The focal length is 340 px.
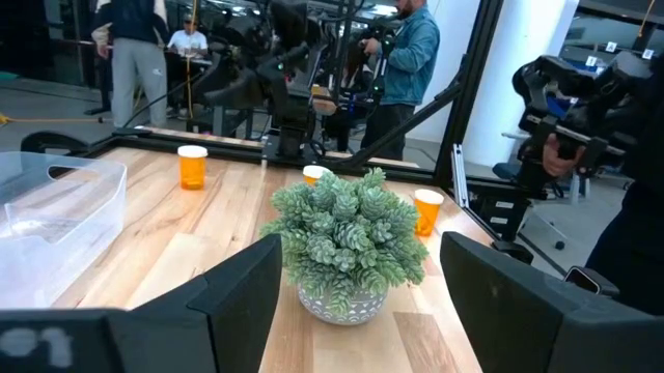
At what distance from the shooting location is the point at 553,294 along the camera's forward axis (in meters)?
0.064

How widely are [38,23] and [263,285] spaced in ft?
16.680

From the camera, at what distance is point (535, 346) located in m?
0.063

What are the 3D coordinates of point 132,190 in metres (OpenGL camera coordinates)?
(-0.318, 0.000, -0.525)

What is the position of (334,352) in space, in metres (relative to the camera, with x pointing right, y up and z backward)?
(0.000, -0.144, -0.297)

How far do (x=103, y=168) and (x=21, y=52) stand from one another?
4802 mm

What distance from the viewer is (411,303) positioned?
14.89 inches

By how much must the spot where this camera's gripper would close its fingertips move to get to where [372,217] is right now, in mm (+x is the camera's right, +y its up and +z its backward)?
(24, -5, -194)

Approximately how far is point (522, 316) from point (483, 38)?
2.333ft

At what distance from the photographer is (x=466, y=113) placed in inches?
28.21

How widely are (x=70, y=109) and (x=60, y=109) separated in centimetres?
7.5

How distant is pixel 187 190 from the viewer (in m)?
0.560

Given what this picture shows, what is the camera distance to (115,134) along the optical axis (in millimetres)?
720

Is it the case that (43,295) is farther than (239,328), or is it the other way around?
(43,295)

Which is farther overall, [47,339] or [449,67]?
[449,67]

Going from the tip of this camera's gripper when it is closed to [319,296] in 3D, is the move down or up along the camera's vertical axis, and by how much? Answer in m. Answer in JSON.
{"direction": "down", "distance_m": 0.073}

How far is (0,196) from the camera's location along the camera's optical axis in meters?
0.401

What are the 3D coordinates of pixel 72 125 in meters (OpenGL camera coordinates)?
(-2.334, 0.573, -2.953)

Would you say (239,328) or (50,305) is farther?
(50,305)

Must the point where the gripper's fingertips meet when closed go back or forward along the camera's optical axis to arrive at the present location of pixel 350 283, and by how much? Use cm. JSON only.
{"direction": "forward", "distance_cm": 17.4}

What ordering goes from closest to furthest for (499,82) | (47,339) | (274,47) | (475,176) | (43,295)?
(47,339) < (43,295) < (274,47) < (475,176) < (499,82)

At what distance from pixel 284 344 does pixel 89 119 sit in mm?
3785

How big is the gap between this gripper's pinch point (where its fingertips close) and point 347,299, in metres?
0.191

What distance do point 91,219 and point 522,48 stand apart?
3619 millimetres

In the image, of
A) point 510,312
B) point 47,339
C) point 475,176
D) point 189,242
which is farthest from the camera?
point 475,176

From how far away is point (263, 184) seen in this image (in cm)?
63.0

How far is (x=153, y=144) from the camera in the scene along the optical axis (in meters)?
0.713
